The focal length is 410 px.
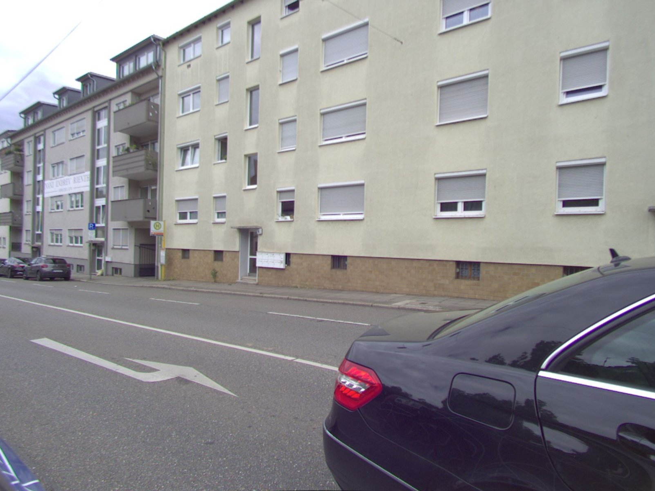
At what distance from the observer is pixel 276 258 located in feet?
57.3

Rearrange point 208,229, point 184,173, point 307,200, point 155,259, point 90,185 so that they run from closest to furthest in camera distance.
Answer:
point 307,200 → point 208,229 → point 184,173 → point 155,259 → point 90,185

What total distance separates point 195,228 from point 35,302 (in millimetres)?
9482

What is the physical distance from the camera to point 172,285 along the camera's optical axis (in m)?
19.8

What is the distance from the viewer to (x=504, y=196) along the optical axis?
39.1 feet

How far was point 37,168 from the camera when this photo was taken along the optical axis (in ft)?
123

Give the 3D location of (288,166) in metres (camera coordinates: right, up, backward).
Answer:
(-1.66, 3.25, -17.24)

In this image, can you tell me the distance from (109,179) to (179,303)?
19654 mm

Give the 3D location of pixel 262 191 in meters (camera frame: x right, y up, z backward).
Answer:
(-2.93, 2.34, -18.21)

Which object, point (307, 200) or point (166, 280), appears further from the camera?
point (166, 280)

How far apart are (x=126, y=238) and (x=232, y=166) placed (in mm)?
11432

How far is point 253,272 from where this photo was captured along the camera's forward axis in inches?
800

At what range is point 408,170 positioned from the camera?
543 inches

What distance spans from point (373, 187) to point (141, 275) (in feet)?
59.6

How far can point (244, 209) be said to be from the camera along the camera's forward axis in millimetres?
18935

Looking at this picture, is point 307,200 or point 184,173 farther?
point 184,173

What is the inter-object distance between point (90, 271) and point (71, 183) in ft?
25.6

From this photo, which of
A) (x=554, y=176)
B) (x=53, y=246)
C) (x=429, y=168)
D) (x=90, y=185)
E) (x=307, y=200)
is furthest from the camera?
(x=53, y=246)

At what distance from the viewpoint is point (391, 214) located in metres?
14.1

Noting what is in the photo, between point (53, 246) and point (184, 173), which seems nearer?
point (184, 173)

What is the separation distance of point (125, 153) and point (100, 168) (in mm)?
7239

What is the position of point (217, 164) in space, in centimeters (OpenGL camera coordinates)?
(-548, 392, -2027)

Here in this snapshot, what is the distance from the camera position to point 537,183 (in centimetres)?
1135
